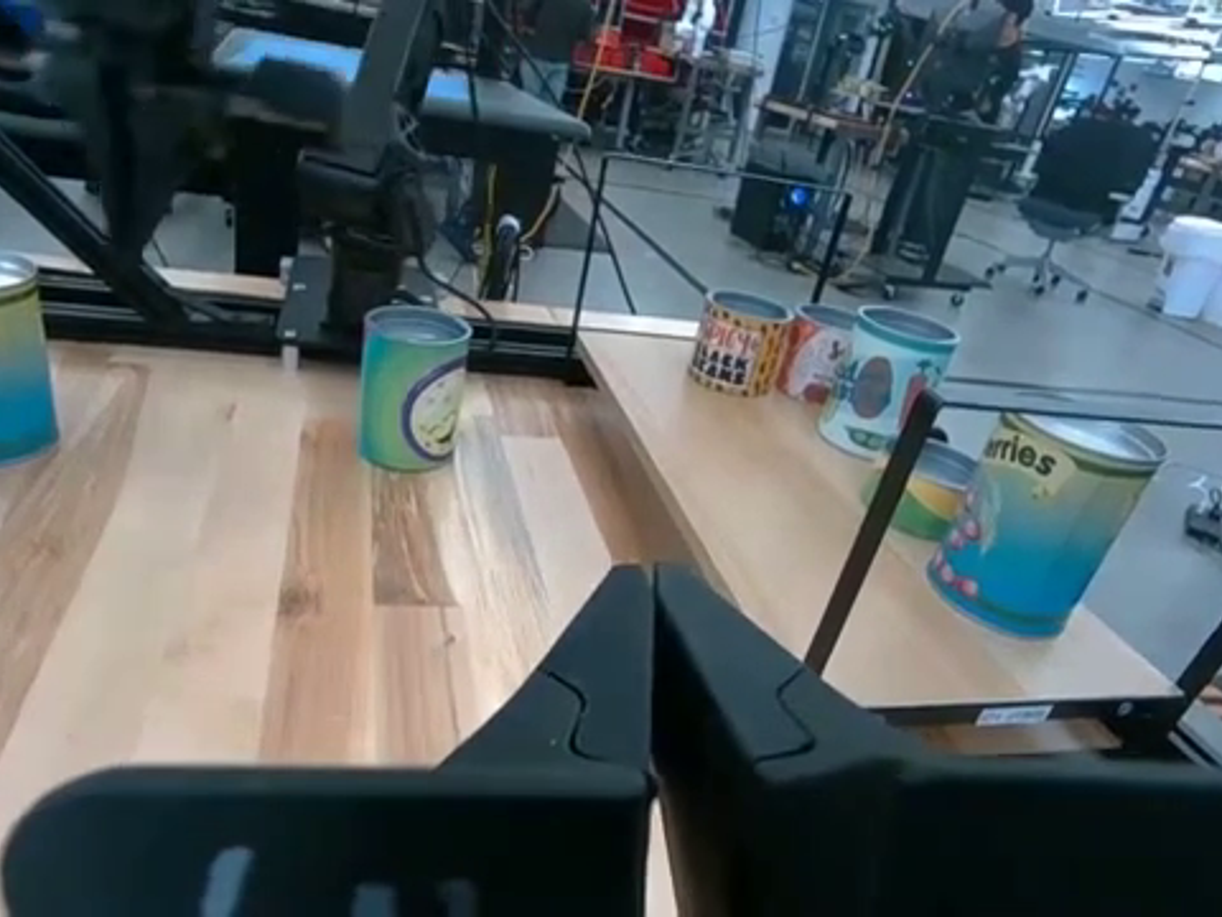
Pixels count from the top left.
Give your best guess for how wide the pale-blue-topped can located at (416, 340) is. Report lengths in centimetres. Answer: 5.9 cm
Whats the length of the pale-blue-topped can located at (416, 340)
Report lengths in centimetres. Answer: 10.3 cm
